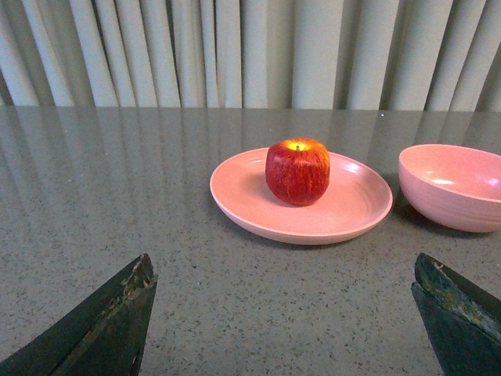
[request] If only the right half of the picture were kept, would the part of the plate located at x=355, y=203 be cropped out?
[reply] no
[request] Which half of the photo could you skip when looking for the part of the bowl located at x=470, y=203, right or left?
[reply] left
